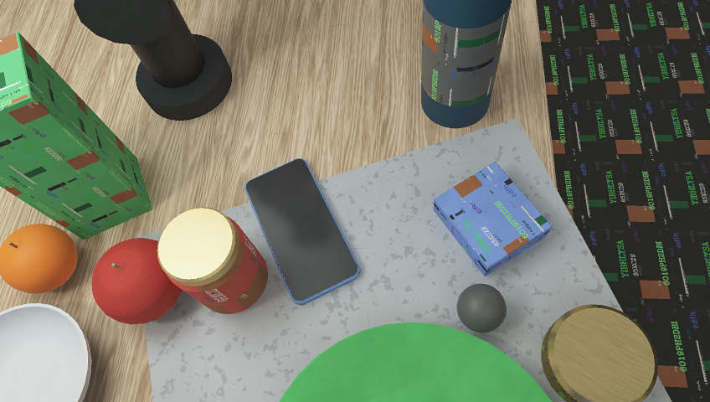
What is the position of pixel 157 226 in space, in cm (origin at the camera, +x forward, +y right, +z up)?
(55.7, -21.0, -2.7)

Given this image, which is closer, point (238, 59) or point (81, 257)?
point (81, 257)

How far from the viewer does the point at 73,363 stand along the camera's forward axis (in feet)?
1.634

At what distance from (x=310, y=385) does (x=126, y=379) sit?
0.178 metres

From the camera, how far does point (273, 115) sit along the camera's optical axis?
23.77 inches

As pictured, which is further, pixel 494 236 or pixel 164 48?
pixel 164 48

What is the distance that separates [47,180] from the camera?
0.463 metres

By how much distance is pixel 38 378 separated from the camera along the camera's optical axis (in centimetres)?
49.5

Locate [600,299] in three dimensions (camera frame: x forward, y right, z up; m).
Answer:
(0.478, 0.224, -0.090)

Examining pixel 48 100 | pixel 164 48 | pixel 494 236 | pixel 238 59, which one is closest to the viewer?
pixel 48 100

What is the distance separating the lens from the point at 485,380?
1.462ft

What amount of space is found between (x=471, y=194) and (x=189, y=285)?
27.0 cm

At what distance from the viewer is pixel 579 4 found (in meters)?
1.549

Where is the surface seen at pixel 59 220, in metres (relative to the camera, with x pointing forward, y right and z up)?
(0.515, -0.291, -0.019)

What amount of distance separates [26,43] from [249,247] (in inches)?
9.60

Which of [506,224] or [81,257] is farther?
[81,257]

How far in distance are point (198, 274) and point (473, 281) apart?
25.0 cm

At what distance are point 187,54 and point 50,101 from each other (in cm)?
17.8

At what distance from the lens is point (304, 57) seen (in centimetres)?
63.7

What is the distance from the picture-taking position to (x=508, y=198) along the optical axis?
1.640ft

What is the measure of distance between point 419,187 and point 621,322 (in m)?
0.222

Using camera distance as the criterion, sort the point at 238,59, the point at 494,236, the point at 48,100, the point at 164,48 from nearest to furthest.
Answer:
the point at 48,100
the point at 494,236
the point at 164,48
the point at 238,59

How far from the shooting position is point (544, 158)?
54.5cm
